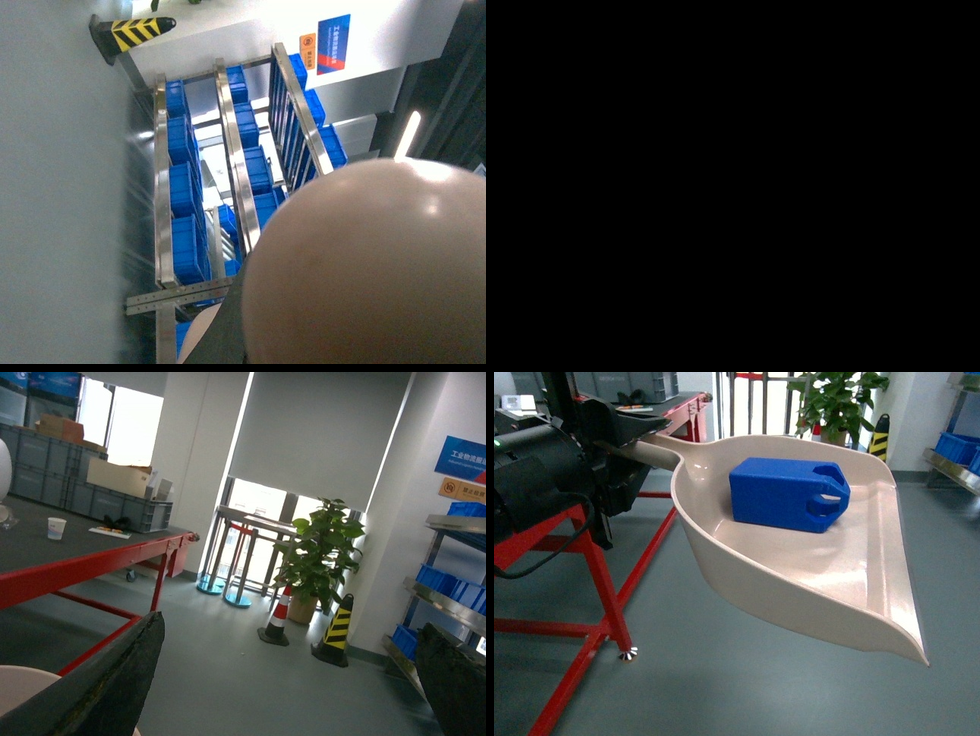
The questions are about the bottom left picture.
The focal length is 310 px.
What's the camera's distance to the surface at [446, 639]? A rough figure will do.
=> 88 mm
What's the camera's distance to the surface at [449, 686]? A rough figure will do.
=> 83 mm
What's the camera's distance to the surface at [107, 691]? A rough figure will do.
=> 70 mm
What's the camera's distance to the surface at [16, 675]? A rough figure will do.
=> 292 mm
